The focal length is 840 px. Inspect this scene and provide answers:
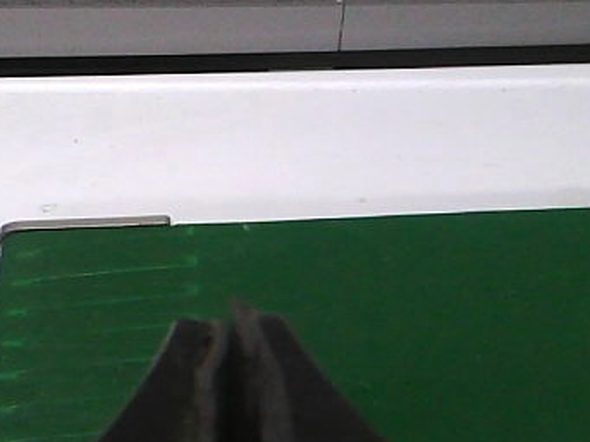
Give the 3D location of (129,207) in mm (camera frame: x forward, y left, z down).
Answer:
(477, 95, -8)

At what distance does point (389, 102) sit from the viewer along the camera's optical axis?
546 mm

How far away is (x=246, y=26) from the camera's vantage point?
1.769 feet

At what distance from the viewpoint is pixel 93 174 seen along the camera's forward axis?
1.612 feet

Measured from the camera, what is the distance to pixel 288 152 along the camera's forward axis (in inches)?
20.17

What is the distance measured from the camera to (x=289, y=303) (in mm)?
359

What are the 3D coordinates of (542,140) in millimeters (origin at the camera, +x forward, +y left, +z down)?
(528, -150, -50)

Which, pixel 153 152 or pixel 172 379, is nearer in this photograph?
pixel 172 379

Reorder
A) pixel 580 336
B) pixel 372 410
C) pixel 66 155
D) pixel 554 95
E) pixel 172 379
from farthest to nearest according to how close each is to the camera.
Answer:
pixel 554 95, pixel 66 155, pixel 580 336, pixel 372 410, pixel 172 379

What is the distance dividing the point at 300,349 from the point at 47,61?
1.614 feet

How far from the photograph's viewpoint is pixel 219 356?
10.0 centimetres

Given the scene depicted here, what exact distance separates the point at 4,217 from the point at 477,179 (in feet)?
0.899

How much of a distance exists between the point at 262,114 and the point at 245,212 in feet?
0.271

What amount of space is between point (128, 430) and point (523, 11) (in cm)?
51.7

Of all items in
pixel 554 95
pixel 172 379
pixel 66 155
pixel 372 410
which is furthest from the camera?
pixel 554 95

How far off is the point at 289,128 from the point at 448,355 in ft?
0.722

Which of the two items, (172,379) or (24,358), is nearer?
(172,379)

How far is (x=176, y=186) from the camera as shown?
48.9 centimetres

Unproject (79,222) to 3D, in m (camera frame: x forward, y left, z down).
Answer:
(0.380, 0.098, 0.001)

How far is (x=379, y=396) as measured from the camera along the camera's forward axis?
1.094 ft

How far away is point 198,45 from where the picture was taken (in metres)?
0.549

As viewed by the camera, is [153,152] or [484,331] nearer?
[484,331]
